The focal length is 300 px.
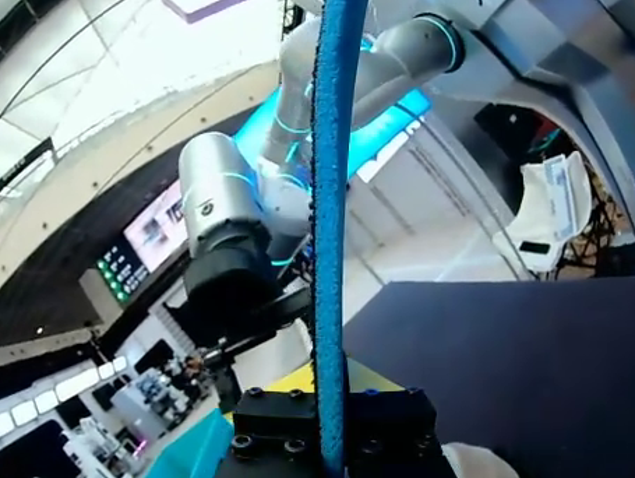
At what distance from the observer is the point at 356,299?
4.417 meters

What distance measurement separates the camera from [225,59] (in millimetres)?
5018

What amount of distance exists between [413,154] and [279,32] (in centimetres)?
367.5

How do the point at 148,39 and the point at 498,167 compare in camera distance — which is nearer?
the point at 498,167

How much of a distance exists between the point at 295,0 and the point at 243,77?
464.3 cm

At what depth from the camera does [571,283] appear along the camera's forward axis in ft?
1.017

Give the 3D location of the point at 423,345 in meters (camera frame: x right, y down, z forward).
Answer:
(0.205, 0.208, 0.523)

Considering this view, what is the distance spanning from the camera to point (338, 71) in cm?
5.9

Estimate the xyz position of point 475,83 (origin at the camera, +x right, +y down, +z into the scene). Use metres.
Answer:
(0.305, -0.311, 0.463)

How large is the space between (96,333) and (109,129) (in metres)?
5.322

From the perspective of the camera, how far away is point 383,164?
4428mm

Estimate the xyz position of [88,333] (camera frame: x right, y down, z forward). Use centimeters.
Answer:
(-641.8, 252.5, 606.9)

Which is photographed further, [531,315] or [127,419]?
[127,419]

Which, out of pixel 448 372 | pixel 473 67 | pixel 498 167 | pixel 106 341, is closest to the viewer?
pixel 448 372

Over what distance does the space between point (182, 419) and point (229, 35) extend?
26.831ft

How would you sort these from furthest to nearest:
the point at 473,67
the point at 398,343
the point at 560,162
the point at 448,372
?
1. the point at 560,162
2. the point at 398,343
3. the point at 473,67
4. the point at 448,372

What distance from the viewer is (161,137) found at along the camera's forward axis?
564.0 centimetres

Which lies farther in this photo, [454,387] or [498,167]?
[498,167]

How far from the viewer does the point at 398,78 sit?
1.237 ft

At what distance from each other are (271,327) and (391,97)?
348mm

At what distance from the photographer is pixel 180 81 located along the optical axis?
5.085 metres

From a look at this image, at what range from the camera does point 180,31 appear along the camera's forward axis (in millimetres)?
4029

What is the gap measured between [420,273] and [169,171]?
234.59 inches
